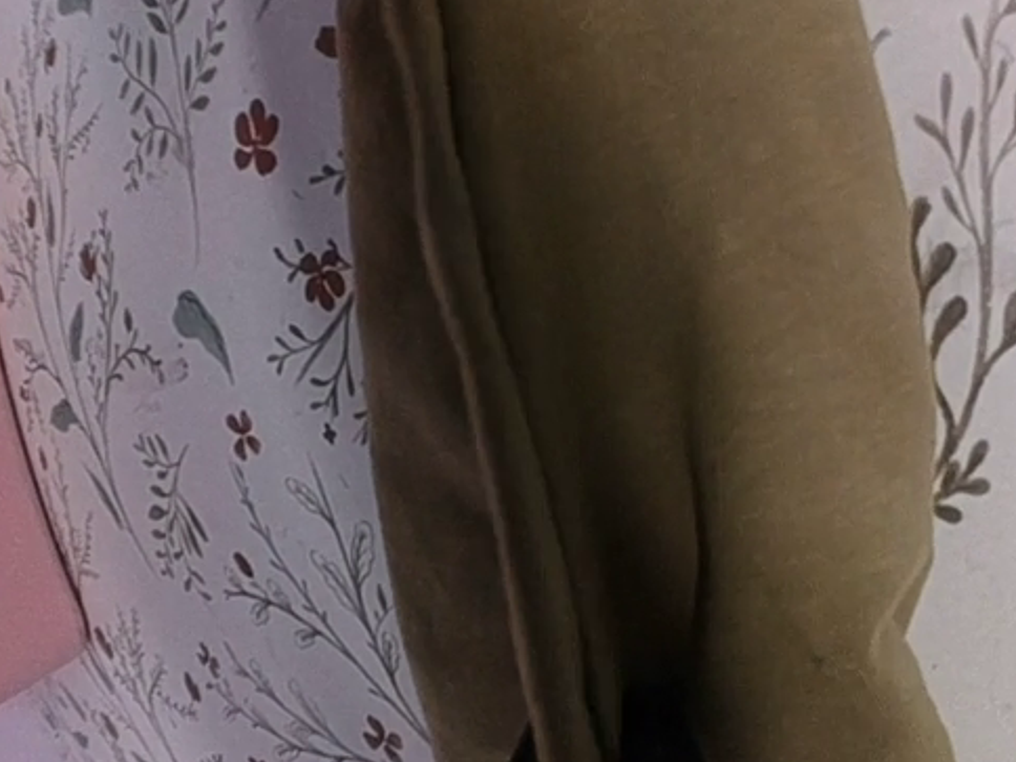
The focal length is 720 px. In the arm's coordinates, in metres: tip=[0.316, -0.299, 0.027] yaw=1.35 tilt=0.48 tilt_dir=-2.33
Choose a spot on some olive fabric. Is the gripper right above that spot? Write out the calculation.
Olive fabric: at (645, 355)
Going straight down, the gripper lands at: (667, 632)
Gap right in the picture ≈ 0.000 m
Gap up in the picture ≈ 0.051 m
Picture right, in the arm's axes = (cos(yaw), sin(yaw)) = (cos(1.35), sin(1.35)) = (0.219, 0.976)
Picture up, in the arm's axes = (-sin(yaw), cos(yaw)) = (-0.976, 0.219)
Move = gap right × picture right + gap up × picture up = 0.000 × (0.219, 0.976) + 0.051 × (-0.976, 0.219) = (-0.050, 0.011) m
Goal = tip + move = (0.316, -0.299) + (-0.050, 0.011) = (0.266, -0.288) m
Length of the move = √((-0.050)² + 0.011²) = 0.051 m
Lined up (within 0.02 m)? 0.051 ≥ 0.02, so no
